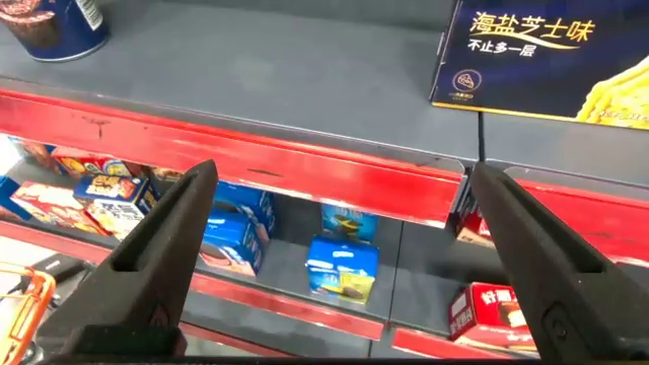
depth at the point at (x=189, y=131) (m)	0.231
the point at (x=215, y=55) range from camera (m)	0.269
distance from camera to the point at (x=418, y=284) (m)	0.550
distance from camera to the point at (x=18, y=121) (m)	0.279
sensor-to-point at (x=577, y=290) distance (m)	0.072
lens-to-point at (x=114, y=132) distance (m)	0.247
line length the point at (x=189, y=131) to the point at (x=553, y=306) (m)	0.222
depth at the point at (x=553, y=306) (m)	0.080
